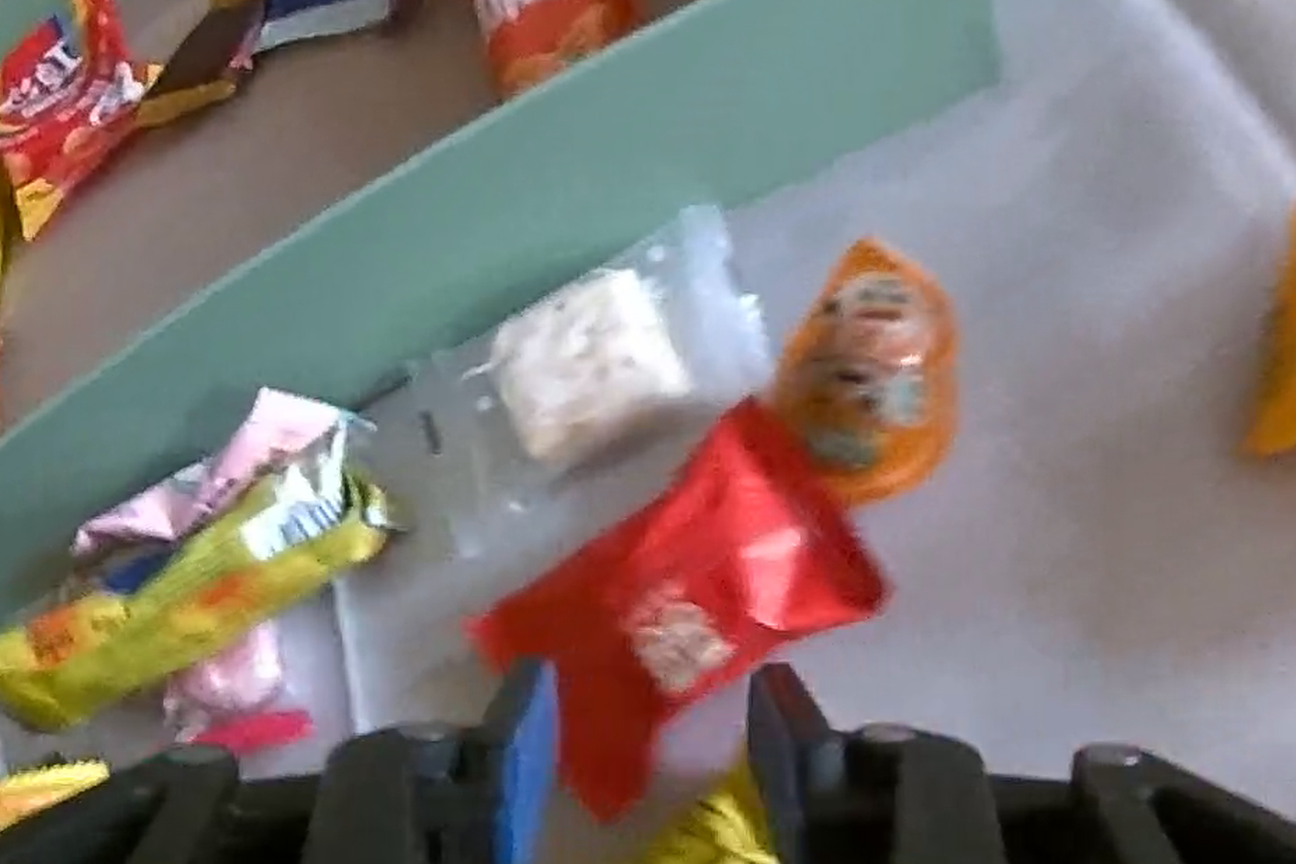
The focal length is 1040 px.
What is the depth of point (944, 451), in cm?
18.2
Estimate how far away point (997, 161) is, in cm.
21.3
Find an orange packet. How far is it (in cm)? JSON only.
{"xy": [870, 366], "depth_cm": 18.7}
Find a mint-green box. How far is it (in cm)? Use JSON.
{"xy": [862, 32], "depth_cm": 19.9}
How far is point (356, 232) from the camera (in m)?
0.201
